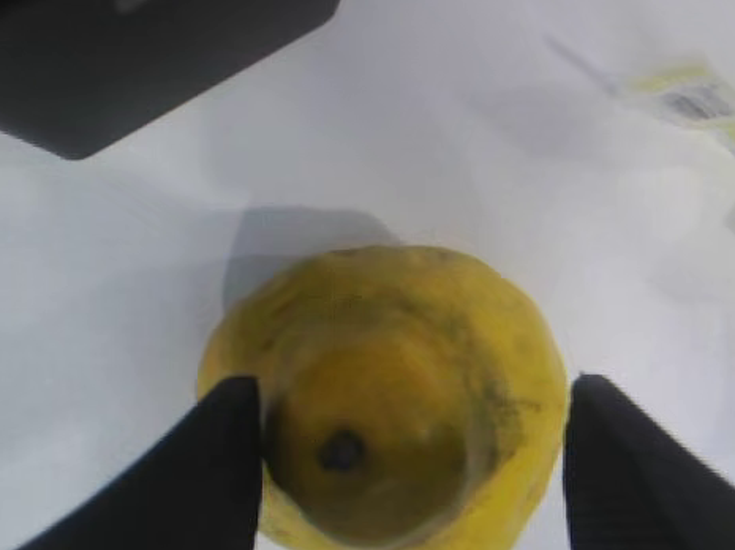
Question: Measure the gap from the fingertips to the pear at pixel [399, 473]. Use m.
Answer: It's 0.017 m.

